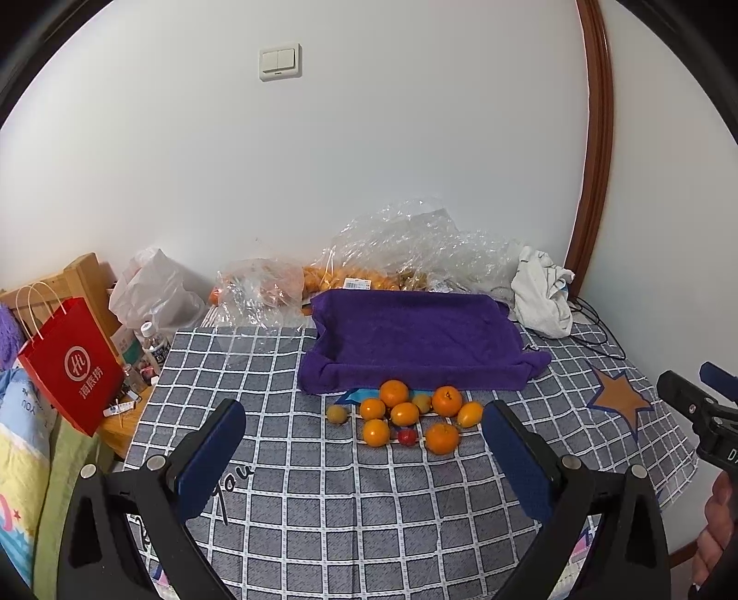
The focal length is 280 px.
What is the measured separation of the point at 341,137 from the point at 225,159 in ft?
0.87

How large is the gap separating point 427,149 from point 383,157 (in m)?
0.10

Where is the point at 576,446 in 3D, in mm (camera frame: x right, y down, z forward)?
(302, 178, 289)

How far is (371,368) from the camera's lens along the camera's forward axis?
15.23 inches

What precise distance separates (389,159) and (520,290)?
0.40m

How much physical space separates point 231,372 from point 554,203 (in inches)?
33.37

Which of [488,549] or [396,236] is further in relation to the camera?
[396,236]

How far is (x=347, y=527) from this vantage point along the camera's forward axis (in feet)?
0.79

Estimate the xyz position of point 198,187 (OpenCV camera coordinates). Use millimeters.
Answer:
(-393, -315, 535)

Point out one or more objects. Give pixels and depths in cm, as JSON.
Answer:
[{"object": "checked tablecloth", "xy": [323, 507], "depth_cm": 25.7}, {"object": "purple towel-lined tray", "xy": [415, 336], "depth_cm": 49.2}]

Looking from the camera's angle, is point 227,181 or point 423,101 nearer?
point 423,101

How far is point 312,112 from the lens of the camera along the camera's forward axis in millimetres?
471

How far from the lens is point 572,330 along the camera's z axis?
516 mm

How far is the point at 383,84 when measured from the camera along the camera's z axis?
440 millimetres

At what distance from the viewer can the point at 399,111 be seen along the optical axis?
1.567 feet

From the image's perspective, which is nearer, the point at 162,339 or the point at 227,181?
the point at 162,339

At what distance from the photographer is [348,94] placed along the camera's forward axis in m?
0.45

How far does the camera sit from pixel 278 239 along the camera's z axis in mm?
631
